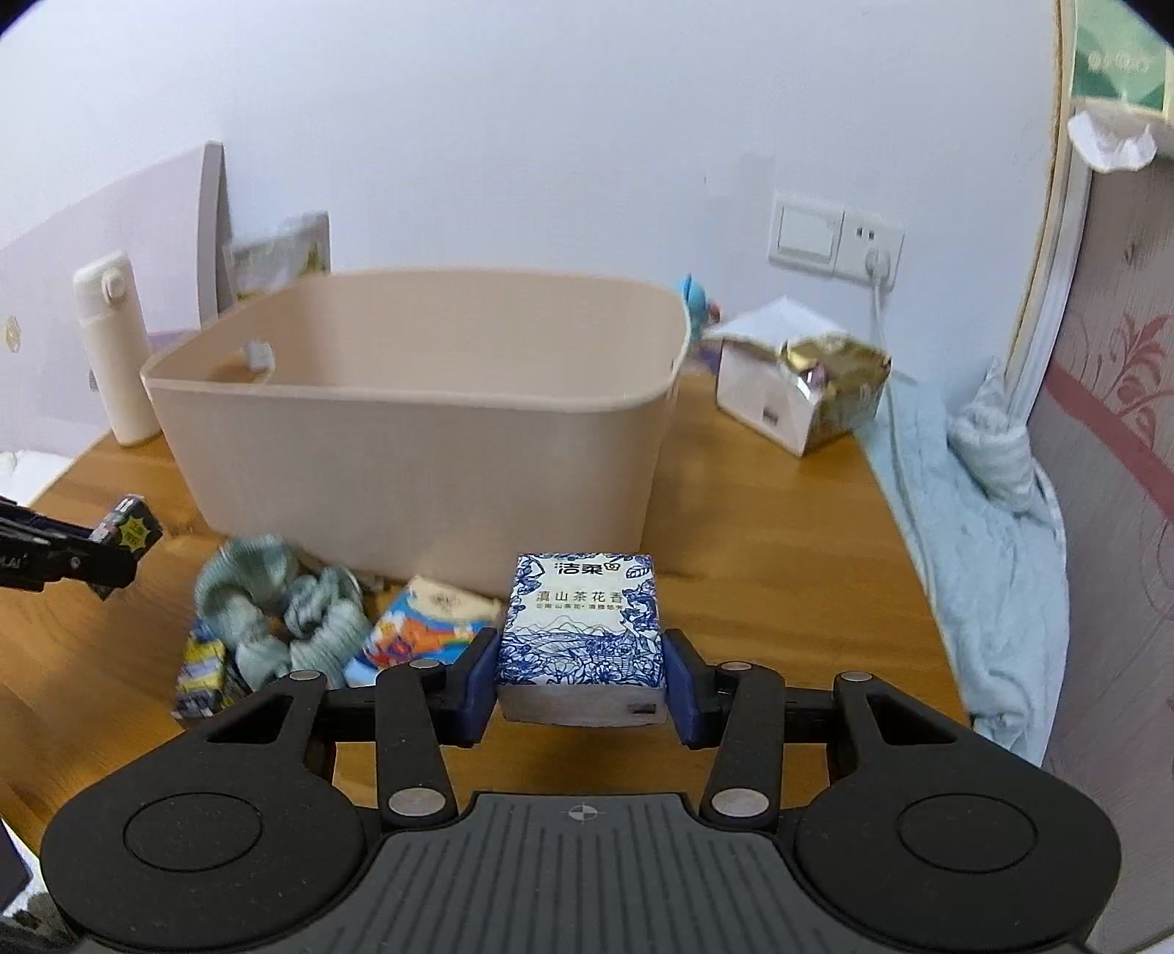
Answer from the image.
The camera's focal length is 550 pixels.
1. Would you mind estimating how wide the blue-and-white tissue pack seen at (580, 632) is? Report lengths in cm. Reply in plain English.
From the image, the width of the blue-and-white tissue pack seen at (580, 632) is estimated at 4.0 centimetres.
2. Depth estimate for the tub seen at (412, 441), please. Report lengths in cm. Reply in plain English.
The tub seen at (412, 441) is at a depth of 20.3 centimetres.
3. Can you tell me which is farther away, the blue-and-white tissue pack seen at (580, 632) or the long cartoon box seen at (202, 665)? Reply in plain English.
When the blue-and-white tissue pack seen at (580, 632) and the long cartoon box seen at (202, 665) are compared by camera distance, the farther is the long cartoon box.
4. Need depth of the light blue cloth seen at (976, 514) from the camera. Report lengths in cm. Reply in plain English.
The camera sees the light blue cloth seen at (976, 514) at a depth of 46.5 centimetres.
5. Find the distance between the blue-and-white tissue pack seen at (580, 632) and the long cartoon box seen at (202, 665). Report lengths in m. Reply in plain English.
The actual distance between the blue-and-white tissue pack seen at (580, 632) and the long cartoon box seen at (202, 665) is close to 0.189 metres.
